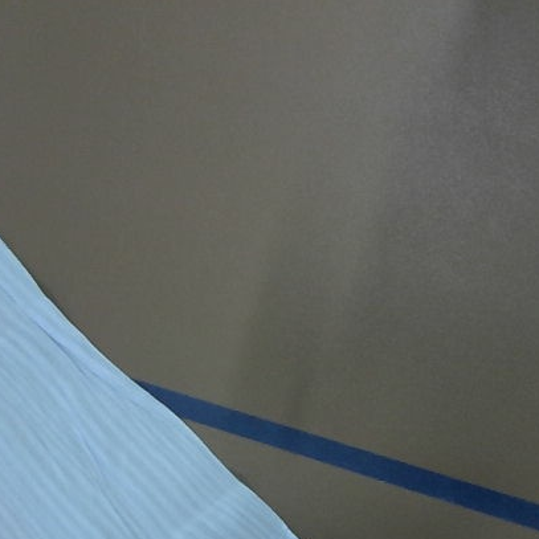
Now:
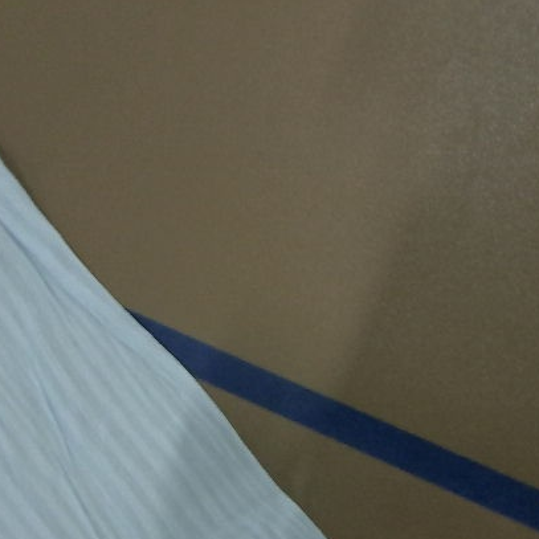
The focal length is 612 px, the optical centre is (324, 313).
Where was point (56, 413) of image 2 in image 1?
[92, 451]
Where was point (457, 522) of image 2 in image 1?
[352, 488]
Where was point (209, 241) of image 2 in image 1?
[181, 329]
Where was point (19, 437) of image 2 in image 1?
[69, 469]
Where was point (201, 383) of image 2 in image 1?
[184, 420]
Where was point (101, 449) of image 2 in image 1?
[123, 470]
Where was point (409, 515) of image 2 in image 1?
[322, 488]
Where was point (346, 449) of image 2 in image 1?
[279, 451]
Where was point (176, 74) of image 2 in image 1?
[150, 226]
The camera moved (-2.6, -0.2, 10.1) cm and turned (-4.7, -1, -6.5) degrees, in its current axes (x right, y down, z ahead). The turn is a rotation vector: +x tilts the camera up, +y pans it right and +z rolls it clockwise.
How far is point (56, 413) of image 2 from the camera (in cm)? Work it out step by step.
Same point in image 1: (92, 451)
Lens distortion: small
Without the rotation = (92, 451) rotated by (4.7, 1, 6.5) degrees = (96, 373)
Disparity in x = 96 − 56 = 40 px
Pixels from centre = 96 − 324 = -228 px
Depth = (focal length × move right − pixels from centre × move ahead) ÷ disparity = (612 × (-2.6) − (-228) × 10.1) ÷ 40 = (-1591.2 − (-2302.8)) ÷ 40 = 711.6 ÷ 40 = 17.8 cm
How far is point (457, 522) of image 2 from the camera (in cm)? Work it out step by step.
Same point in image 1: (352, 488)
Lens distortion: small
Without the rotation = (352, 488) rotated by (4.7, 1, 6.5) degrees = (345, 438)
Disparity in x = 345 − 457 = -112 px
Pixels from centre = 345 − 324 = 21 px
Depth = (focal length × move right − pixels from centre × move ahead) ÷ disparity = (612 × (-2.6) − 21 × 10.1) ÷ (-112) = (-1591.2 − 212.1) ÷ (-112) = -1803.3 ÷ (-112) = 16.1 cm
